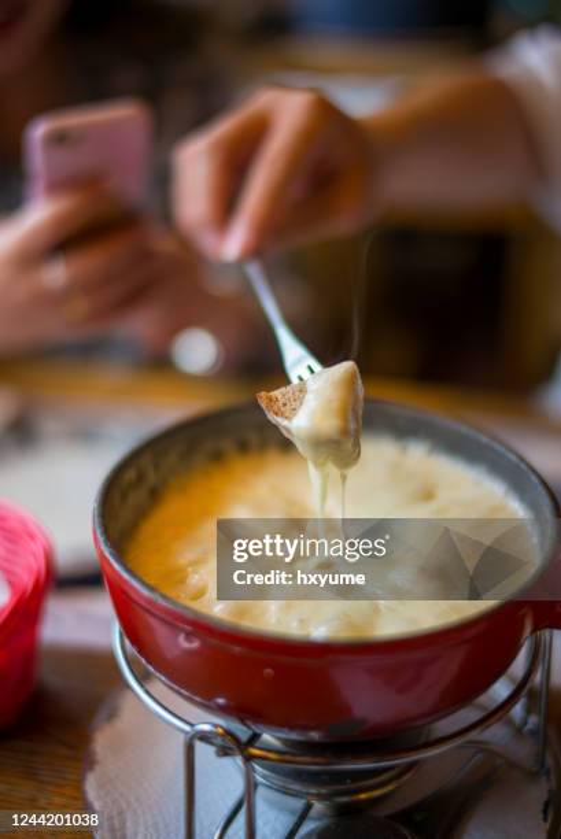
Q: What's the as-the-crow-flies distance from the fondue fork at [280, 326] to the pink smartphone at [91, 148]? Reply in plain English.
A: Somewhere around 24.2 cm.
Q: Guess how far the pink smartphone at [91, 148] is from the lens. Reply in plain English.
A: Somewhere near 86.0 cm.
